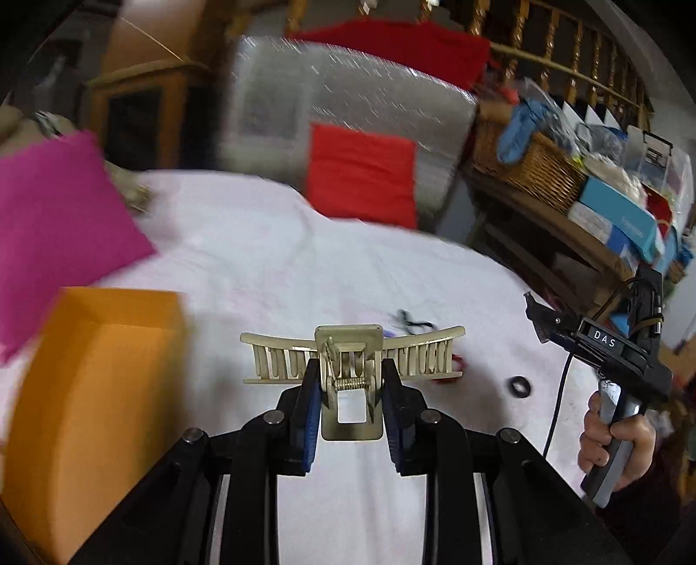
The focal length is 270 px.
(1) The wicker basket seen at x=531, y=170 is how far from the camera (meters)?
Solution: About 0.617 meters.
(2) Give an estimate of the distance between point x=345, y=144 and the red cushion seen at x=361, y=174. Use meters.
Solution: About 0.141 meters.
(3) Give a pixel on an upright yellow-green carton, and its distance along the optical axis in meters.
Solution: The camera can't see the upright yellow-green carton from here.
